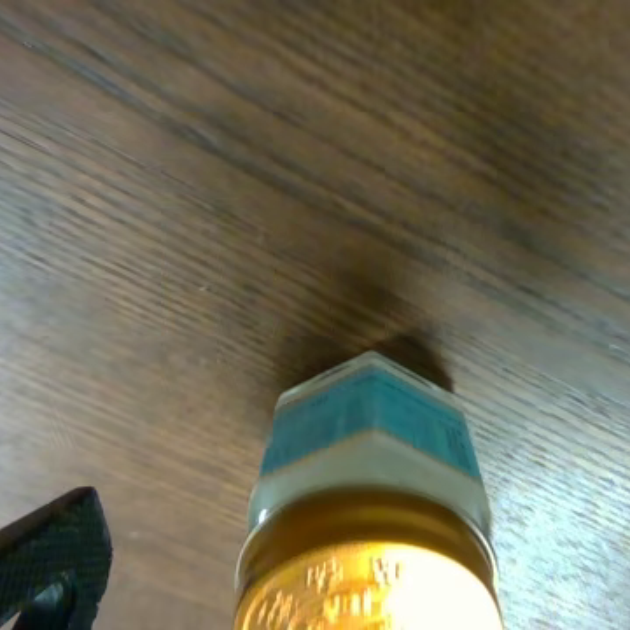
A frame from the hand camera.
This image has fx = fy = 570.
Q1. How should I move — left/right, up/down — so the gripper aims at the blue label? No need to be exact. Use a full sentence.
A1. Getting the TCP in line with the blue label takes 2 mm left and 16 mm up.

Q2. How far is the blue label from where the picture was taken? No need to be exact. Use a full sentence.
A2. Relative to the camera, the blue label sits at a depth of 98 mm.

